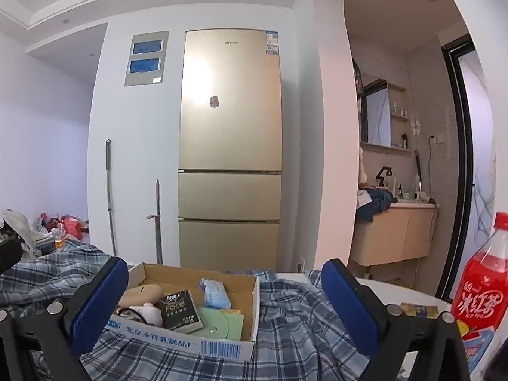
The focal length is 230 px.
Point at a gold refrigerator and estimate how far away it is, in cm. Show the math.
Position in the image: (231, 107)
Edges: (179, 149), (281, 149)
Span in pixels = 281 − 179 = 102 px
Physical span ≈ 51.2 cm
Depth = focal length × physical span / span in pixels = 230 × 51.2 / 102 = 115.5 cm
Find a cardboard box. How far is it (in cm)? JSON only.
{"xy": [241, 288], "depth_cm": 41.0}
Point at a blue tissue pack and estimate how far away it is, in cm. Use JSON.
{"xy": [216, 298], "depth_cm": 34.7}
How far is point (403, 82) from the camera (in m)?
1.461
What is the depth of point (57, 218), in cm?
243.4
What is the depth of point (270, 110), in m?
1.094
